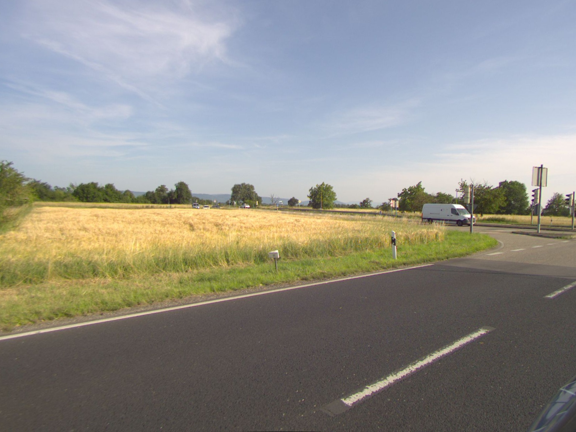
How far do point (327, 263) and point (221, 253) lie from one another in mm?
3154

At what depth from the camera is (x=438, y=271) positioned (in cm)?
950

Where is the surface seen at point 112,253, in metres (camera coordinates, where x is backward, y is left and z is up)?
(-10.02, 4.94, -1.03)

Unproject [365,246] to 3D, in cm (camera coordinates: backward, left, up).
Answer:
(-1549, -336, -126)

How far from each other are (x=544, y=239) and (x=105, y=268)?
24.8m

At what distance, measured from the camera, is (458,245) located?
15.9 m

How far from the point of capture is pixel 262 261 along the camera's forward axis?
38.1ft

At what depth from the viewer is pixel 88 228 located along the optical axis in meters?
16.4

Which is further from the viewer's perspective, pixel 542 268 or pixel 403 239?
pixel 403 239

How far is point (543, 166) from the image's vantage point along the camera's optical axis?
29040 millimetres

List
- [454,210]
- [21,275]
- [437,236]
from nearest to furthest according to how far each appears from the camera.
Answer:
1. [21,275]
2. [437,236]
3. [454,210]

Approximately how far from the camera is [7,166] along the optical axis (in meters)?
33.5

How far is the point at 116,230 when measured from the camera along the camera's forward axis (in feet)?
53.7

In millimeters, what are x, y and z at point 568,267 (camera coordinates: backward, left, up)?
(-10308, -8015, -1409)

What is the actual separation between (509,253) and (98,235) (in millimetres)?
16637

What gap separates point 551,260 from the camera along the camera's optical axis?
477 inches

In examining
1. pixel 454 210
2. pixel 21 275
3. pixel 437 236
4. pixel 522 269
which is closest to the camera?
pixel 21 275

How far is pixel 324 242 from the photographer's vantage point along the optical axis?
14.4 m

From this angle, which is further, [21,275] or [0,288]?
[21,275]

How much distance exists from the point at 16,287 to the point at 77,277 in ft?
3.86

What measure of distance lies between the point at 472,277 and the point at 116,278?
8514 mm

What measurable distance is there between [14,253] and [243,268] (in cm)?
589

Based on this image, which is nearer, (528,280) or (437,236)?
(528,280)
